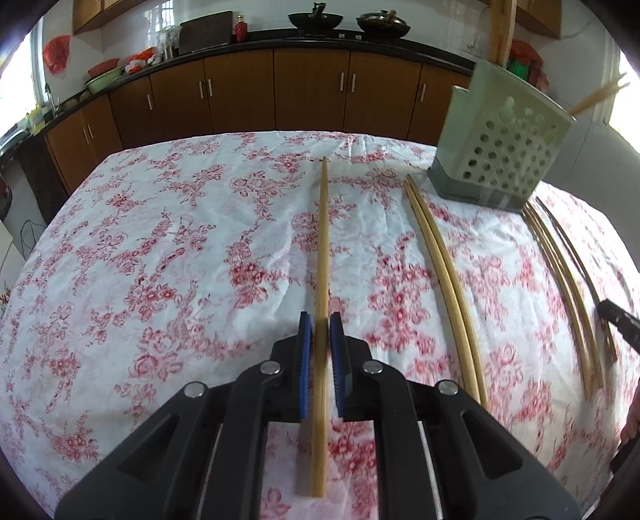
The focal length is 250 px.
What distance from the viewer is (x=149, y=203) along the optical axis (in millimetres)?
192

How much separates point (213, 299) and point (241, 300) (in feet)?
0.06

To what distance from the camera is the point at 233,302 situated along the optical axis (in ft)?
0.45

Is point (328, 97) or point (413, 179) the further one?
point (328, 97)

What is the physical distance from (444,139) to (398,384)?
0.23 meters

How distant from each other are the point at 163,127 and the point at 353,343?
1.67m

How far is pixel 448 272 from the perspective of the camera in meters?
0.15

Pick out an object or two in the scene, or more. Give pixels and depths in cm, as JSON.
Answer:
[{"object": "bamboo chopstick", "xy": [321, 239], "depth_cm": 16.6}]

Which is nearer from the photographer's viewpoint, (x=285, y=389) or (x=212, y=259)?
(x=285, y=389)

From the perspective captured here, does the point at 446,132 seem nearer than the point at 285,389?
No

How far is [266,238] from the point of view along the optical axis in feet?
0.55

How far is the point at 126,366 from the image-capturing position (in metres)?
0.10

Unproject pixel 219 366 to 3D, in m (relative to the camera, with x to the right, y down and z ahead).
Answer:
(-0.052, 0.055, 0.112)

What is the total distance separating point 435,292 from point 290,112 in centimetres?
131.4

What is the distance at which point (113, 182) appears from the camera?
0.22m

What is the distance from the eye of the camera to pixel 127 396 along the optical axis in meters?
0.09

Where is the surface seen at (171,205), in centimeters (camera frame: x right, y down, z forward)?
(-13.3, -5.1, 19.0)

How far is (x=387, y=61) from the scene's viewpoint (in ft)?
2.92
